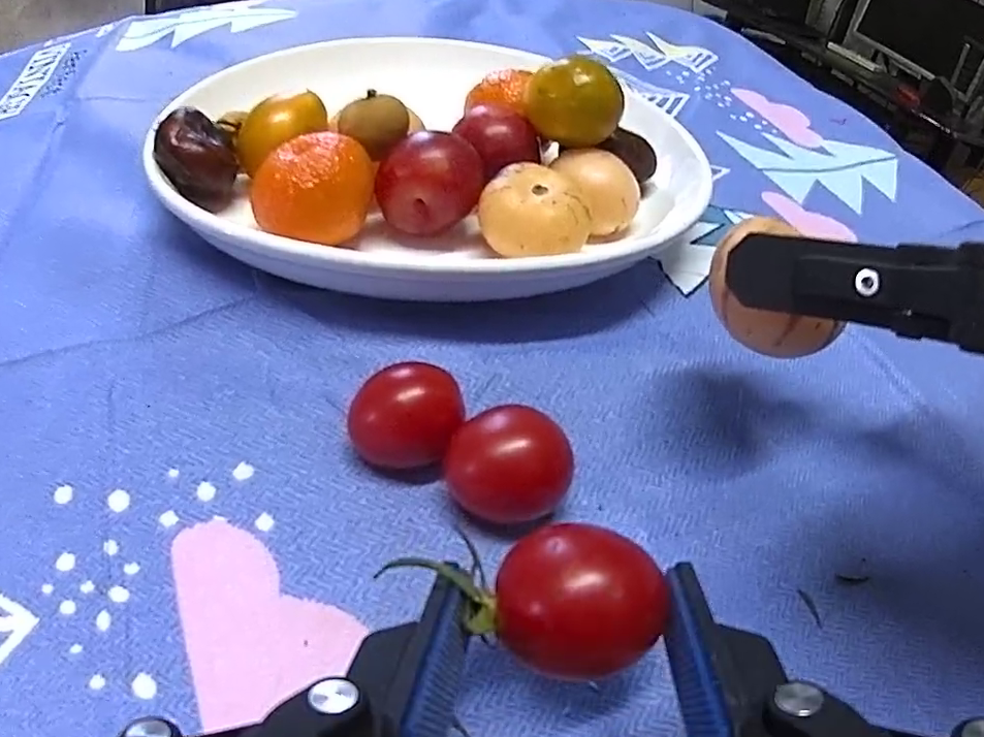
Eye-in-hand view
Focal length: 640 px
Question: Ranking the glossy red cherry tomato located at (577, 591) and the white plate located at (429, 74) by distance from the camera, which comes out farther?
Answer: white plate

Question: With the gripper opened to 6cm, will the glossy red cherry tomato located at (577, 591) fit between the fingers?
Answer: yes

